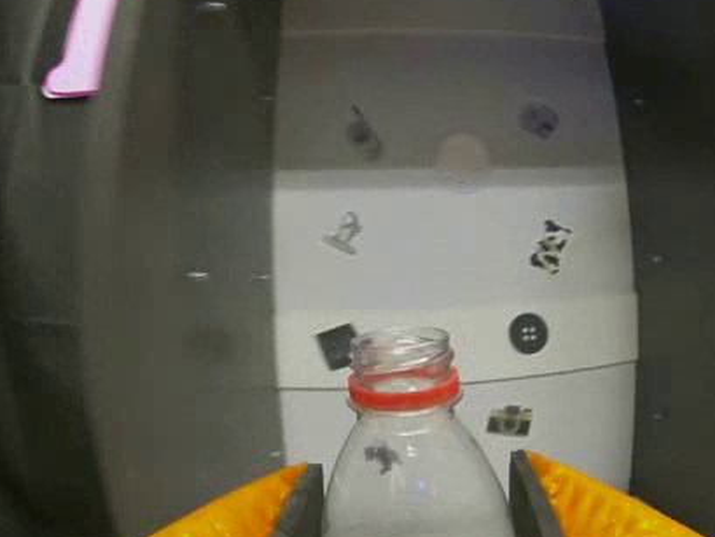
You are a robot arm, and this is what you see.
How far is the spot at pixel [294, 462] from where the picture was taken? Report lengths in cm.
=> approx. 49.7 centimeters
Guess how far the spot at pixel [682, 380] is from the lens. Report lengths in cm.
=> approx. 40.1 centimeters
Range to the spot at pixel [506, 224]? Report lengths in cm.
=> approx. 50.9 centimeters
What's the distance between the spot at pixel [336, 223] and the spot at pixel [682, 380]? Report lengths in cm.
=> approx. 34.3 centimeters
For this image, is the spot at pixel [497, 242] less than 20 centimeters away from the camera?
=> nope
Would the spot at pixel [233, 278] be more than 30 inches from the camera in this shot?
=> nope
